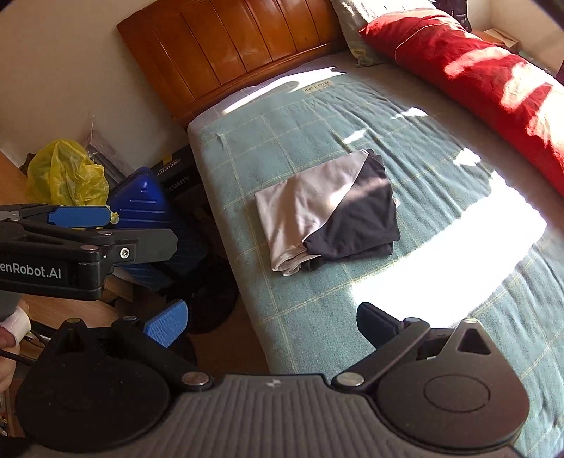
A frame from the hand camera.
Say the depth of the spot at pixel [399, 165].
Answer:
55.9 centimeters
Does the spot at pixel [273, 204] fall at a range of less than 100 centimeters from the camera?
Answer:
Yes
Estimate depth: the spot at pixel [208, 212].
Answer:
139.3 centimeters
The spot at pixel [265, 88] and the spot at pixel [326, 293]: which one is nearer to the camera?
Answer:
The spot at pixel [326, 293]
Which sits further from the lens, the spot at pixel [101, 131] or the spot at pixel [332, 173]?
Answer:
The spot at pixel [101, 131]
